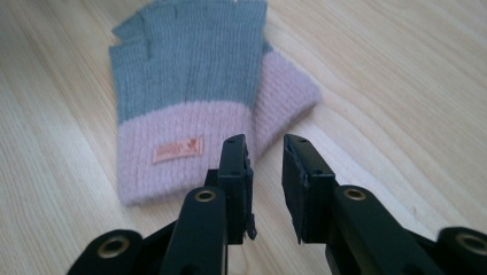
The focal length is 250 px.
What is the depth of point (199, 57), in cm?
17.8
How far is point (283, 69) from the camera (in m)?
0.174
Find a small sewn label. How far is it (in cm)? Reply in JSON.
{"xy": [183, 148], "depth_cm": 13.9}
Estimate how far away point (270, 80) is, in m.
0.169
